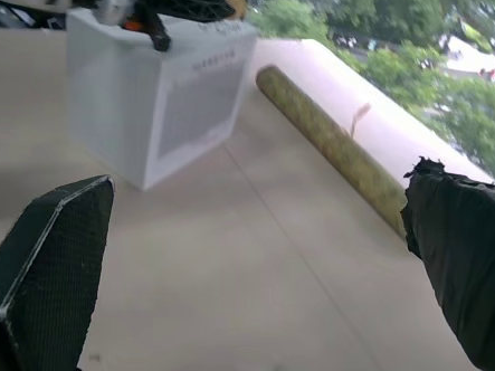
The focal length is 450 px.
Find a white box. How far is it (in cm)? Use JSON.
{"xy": [149, 108], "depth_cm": 38.8}
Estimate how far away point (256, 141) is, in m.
0.566
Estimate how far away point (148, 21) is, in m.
0.338
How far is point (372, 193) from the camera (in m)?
0.502
